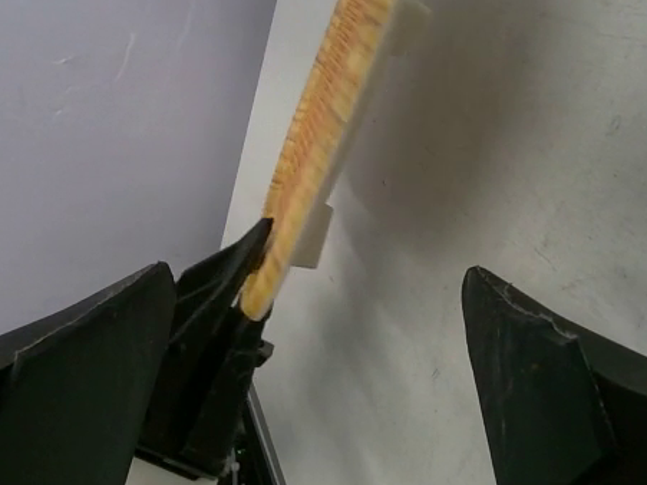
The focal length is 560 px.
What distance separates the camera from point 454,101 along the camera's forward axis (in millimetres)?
298

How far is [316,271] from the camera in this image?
449mm

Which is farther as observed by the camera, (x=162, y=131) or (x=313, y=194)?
(x=162, y=131)

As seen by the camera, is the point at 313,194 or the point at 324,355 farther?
the point at 324,355

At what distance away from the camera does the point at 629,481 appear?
6.5 cm

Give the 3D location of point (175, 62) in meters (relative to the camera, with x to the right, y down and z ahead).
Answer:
(-0.175, -0.213, 0.660)

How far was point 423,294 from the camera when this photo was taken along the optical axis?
31.0 cm

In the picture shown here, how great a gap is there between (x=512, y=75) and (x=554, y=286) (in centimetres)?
10.1

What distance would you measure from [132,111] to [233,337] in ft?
1.526

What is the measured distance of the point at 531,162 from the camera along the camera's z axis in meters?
0.242

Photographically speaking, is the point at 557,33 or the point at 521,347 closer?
the point at 521,347

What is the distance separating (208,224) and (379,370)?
1.569ft

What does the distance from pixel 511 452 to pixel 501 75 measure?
203 mm

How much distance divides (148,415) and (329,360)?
162 millimetres

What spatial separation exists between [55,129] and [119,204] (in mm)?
118

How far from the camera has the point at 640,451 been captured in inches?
2.43

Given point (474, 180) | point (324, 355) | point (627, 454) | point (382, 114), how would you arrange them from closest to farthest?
point (627, 454), point (474, 180), point (382, 114), point (324, 355)

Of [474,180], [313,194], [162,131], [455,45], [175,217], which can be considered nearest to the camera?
[313,194]

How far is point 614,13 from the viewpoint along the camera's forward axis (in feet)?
0.679

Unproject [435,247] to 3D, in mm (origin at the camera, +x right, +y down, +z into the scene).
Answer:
(61, 3, 303)

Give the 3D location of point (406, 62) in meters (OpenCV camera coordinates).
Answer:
(0.052, -0.113, 0.347)

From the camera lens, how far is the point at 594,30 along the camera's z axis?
0.215 meters

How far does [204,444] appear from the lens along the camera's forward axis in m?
0.283
